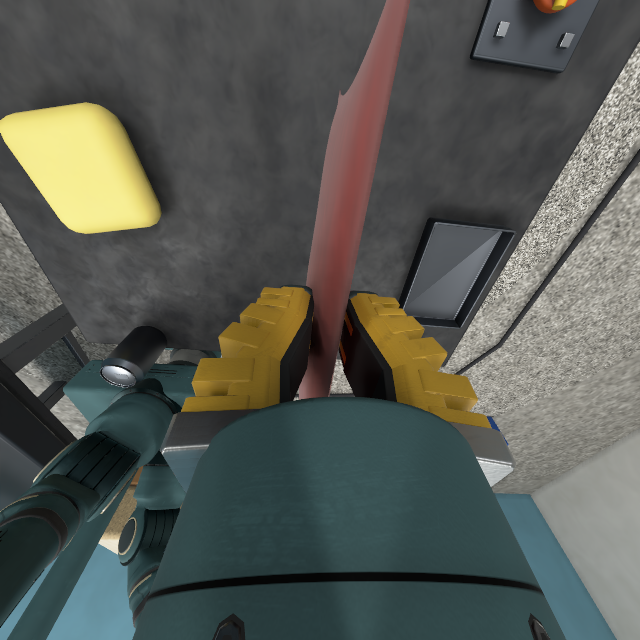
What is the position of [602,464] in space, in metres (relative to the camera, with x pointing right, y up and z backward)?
(3.226, -1.650, -2.774)

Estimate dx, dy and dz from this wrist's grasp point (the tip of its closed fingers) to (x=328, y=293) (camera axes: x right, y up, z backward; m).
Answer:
(0.000, 0.013, 0.030)

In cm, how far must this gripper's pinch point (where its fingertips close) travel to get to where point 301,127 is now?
38.0

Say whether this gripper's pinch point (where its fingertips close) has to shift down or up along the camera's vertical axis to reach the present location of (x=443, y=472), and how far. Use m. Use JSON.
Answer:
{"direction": "down", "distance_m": 0.021}

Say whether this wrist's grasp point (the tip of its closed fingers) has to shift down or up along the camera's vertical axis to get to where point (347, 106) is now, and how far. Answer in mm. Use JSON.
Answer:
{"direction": "up", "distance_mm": 72}

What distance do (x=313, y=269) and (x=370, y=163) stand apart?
0.210 ft

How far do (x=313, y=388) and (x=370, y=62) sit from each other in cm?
11.5

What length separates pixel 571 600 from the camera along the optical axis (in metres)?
2.739

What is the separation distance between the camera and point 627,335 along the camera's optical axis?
1744 millimetres

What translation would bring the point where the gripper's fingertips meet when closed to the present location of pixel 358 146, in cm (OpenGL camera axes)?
(0.6, 4.7, 5.8)

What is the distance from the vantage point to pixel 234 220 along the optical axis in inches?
17.31

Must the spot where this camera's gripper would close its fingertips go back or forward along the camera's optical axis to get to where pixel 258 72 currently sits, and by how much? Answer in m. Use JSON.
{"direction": "forward", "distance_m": 0.209}

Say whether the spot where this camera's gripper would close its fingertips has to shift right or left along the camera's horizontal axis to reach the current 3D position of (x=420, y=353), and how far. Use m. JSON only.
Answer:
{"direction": "right", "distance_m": 0.031}

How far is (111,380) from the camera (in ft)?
1.659

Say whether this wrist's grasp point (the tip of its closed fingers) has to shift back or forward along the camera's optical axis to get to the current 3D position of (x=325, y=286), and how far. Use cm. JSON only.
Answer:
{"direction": "back", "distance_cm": 2.8}

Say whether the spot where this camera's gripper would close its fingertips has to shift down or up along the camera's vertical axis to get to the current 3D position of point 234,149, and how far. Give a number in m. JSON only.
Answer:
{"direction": "up", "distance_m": 0.268}

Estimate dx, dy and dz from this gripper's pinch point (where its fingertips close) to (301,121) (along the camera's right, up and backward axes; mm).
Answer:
(-31, 296, -239)

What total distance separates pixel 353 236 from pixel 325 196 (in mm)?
48

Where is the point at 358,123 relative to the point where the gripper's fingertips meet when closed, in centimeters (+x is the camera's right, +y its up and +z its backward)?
(0.6, 5.2, 5.8)

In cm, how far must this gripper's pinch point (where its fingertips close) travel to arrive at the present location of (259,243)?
39.6
